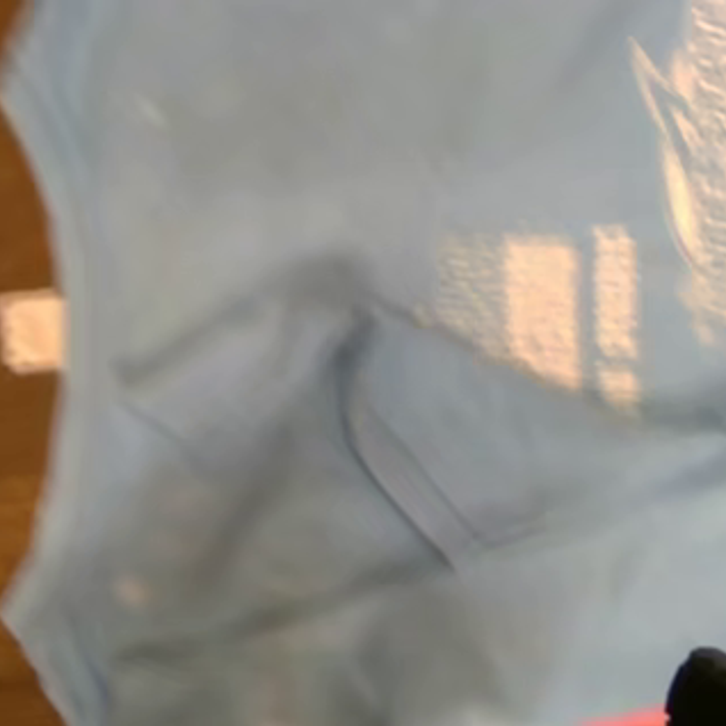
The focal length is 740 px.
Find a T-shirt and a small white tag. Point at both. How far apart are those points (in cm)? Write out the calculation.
T-shirt: at (558, 281), depth ≈ 26.4 cm
Small white tag: at (30, 309), depth ≈ 27.5 cm
Difference across the image ≈ 19.3 cm
Depth difference = 27.5 − 26.4 = 1.1 cm
Straight-line distance = √(difference across the image² + depth difference²) = √(19.3² + 1.1²) = 19.3 cm
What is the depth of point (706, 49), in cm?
25.8
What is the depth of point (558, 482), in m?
0.266
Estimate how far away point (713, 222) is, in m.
0.260
